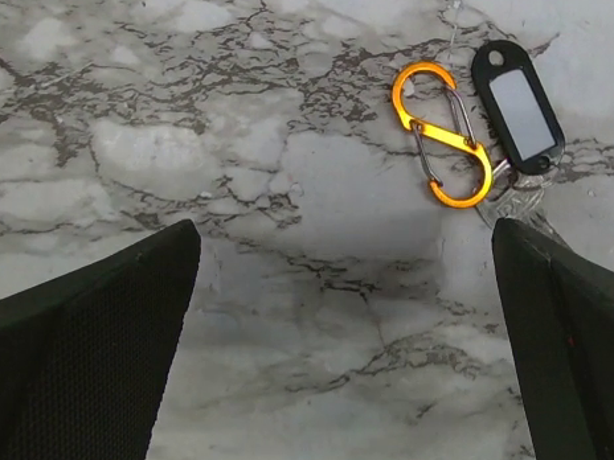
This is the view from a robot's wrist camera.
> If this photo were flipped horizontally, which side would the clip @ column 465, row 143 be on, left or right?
Left
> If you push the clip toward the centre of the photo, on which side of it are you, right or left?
Right
